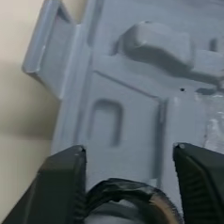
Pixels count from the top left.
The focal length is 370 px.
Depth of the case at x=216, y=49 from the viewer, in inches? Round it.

about 8 in

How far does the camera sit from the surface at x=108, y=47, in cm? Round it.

about 18 cm

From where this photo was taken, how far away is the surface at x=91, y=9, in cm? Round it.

about 18 cm

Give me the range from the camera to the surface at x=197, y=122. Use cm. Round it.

about 16 cm

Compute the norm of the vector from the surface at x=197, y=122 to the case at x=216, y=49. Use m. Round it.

about 0.06 m

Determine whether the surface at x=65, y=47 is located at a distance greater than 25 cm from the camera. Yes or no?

no

